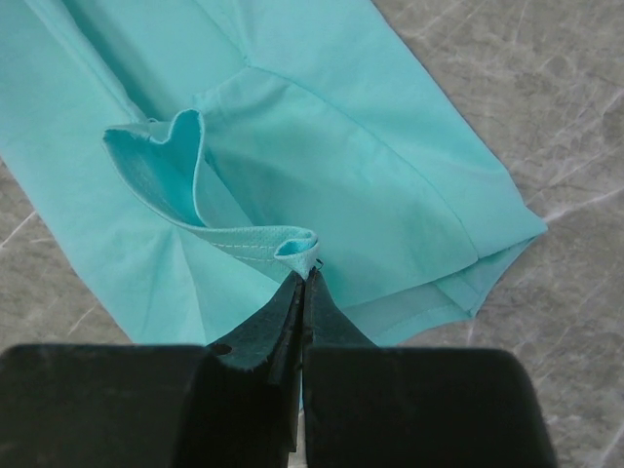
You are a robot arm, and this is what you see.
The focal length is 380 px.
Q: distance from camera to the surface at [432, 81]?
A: about 23.6 centimetres
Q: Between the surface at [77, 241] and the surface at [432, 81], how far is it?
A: about 25.8 centimetres
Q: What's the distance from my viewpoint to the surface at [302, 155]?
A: about 24.2 centimetres
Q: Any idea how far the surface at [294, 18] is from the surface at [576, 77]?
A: about 17.9 centimetres
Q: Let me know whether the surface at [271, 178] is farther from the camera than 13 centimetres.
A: yes
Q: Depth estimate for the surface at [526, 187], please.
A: about 24.7 centimetres
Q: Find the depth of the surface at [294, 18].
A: about 23.0 centimetres
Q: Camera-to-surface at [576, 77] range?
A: about 23.7 centimetres
